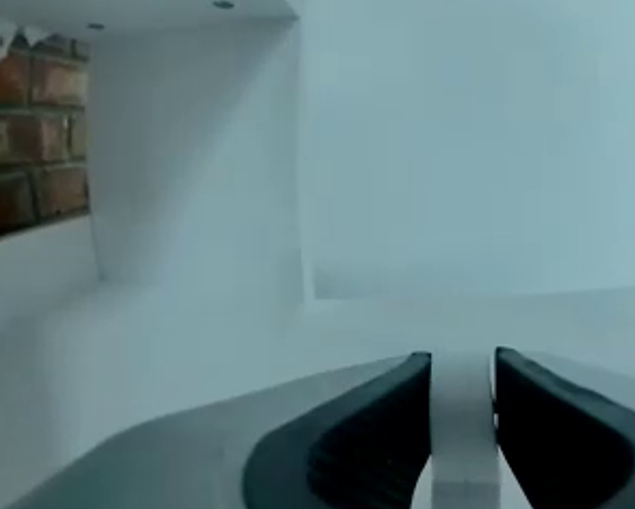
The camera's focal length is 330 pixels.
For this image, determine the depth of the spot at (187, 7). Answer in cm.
21 cm
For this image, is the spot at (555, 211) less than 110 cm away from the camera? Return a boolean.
true
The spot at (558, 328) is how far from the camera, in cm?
19 cm
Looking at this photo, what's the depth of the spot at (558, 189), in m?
0.47 m
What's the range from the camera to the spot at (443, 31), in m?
0.44 m
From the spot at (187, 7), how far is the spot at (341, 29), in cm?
38 cm
